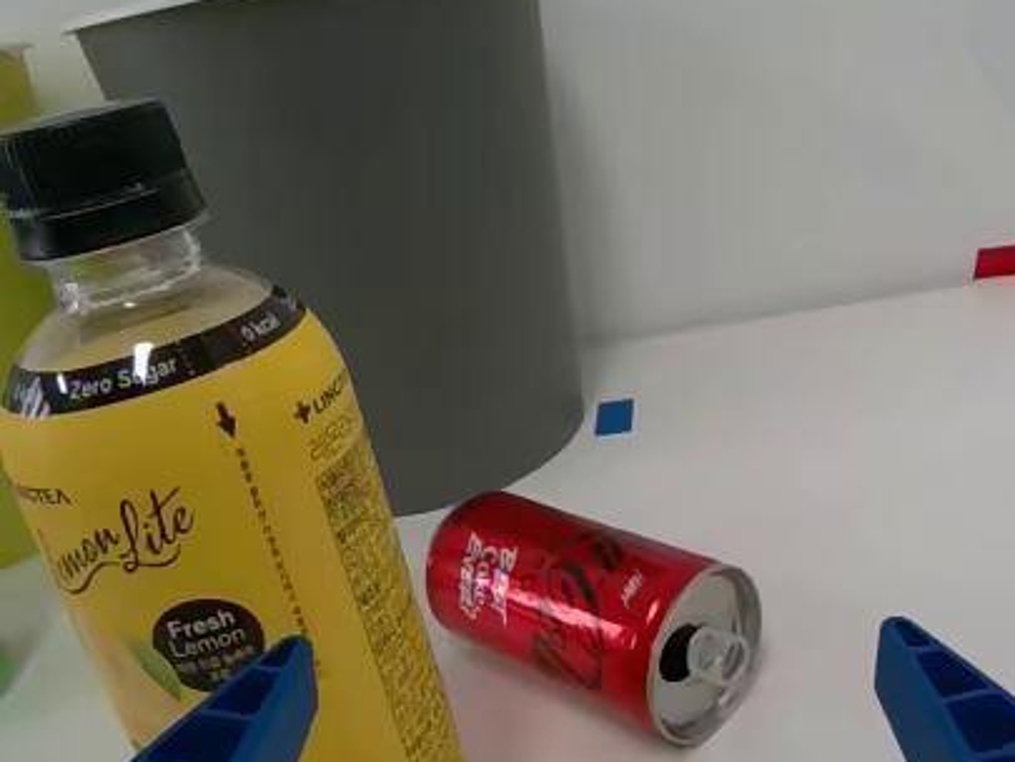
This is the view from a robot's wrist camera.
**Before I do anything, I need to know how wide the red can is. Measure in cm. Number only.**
4.9

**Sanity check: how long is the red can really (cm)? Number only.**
11.4

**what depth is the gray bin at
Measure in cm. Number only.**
39.2

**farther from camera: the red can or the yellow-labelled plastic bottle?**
red can

